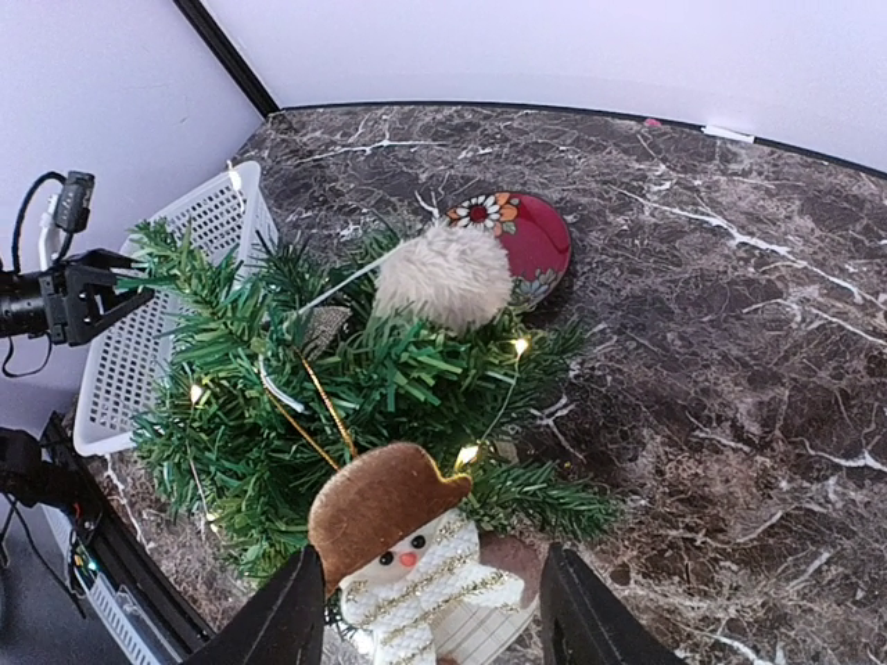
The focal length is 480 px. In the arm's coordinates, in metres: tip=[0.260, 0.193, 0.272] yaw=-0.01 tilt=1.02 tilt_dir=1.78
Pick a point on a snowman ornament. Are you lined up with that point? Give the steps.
Snowman ornament: pixel (405, 557)
Going straight down, the gripper lands at: (495, 578)
Offset right in the picture ≈ -0.026 m
Offset up in the picture ≈ 0.008 m
Picture right, in the arm's axes = (cos(yaw), sin(yaw)) = (cos(-0.01), sin(-0.01)) = (1.000, -0.010)
Picture up, in the arm's axes = (-sin(yaw), cos(yaw)) = (0.010, 1.000)
Move = offset right × picture right + offset up × picture up = -0.026 × (1.000, -0.010) + 0.008 × (0.010, 1.000) = (-0.026, 0.008) m
Target = tip + move = (0.260, 0.193) + (-0.026, 0.008) = (0.234, 0.201) m
Distance to move = √((-0.026)² + 0.008²) = 0.027 m
Lined up (within 0.02 m)? 0.027 ≥ 0.02, so no
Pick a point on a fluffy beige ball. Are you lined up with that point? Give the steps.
Fluffy beige ball: pixel (444, 273)
Going straight down, the gripper lands at: (495, 578)
Offset right in the picture ≈ -0.007 m
Offset up in the picture ≈ 0.106 m
Picture right, in the arm's axes = (cos(yaw), sin(yaw)) = (cos(-0.01), sin(-0.01)) = (1.000, -0.010)
Picture up, in the arm's axes = (-sin(yaw), cos(yaw)) = (0.010, 1.000)
Move = offset right × picture right + offset up × picture up = -0.007 × (1.000, -0.010) + 0.106 × (0.010, 1.000) = (-0.006, 0.106) m
Target = tip + move = (0.260, 0.193) + (-0.006, 0.106) = (0.254, 0.299) m
Distance to move = √((-0.006)² + 0.106²) = 0.106 m
Lined up (within 0.02 m)? 0.106 ≥ 0.02, so no
